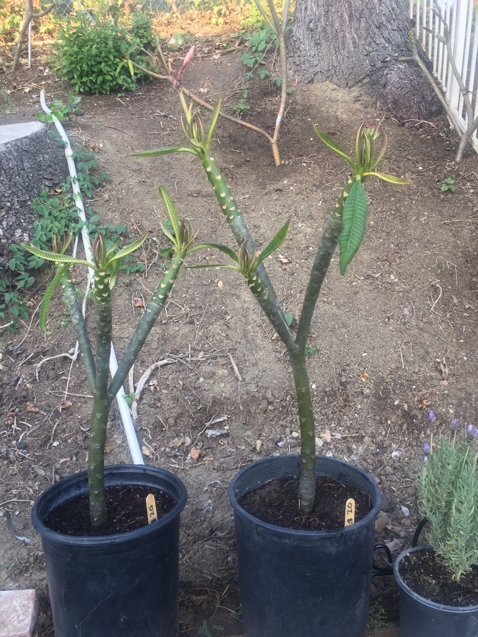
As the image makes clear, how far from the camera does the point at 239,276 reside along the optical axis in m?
3.15

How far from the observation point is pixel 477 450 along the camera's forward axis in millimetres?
2449

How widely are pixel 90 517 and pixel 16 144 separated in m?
2.45

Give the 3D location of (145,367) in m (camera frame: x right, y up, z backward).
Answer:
(-0.54, -0.28, -2.77)

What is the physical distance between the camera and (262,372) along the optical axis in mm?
2732

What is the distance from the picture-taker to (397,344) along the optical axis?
110 inches

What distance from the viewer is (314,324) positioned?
292 centimetres

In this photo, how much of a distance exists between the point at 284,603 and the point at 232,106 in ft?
12.3

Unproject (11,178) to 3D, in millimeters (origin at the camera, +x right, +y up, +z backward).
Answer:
(-1452, 894, -3078)

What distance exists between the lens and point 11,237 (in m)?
3.03

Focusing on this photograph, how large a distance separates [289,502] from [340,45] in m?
3.88

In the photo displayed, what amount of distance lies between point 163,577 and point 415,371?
1.69m

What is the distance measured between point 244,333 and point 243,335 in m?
0.02

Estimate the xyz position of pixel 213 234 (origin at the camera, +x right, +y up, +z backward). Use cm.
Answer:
(-17, 57, -330)

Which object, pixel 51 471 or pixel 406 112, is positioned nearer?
pixel 51 471

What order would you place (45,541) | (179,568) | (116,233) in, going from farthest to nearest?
(116,233) → (179,568) → (45,541)

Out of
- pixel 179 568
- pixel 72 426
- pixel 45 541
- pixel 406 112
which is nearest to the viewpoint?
pixel 45 541

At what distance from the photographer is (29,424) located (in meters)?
2.56

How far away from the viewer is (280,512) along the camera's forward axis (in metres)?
1.81

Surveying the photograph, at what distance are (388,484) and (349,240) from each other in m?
1.68

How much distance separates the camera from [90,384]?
5.54 ft

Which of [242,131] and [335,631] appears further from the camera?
[242,131]

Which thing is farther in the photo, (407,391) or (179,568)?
(407,391)
